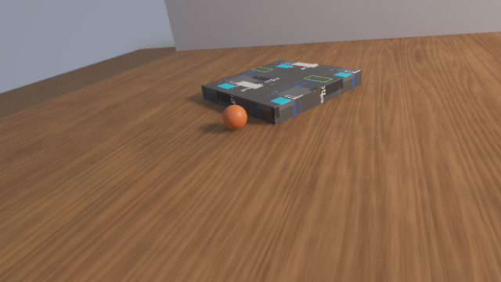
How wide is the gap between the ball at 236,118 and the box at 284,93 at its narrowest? 0.024 meters
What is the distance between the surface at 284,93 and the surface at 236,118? 0.100 meters
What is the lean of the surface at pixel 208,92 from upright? 1 deg
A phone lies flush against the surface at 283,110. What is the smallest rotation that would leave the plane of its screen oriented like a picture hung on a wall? 0 deg
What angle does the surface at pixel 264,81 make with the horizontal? 0 deg
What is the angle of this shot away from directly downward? 63 deg
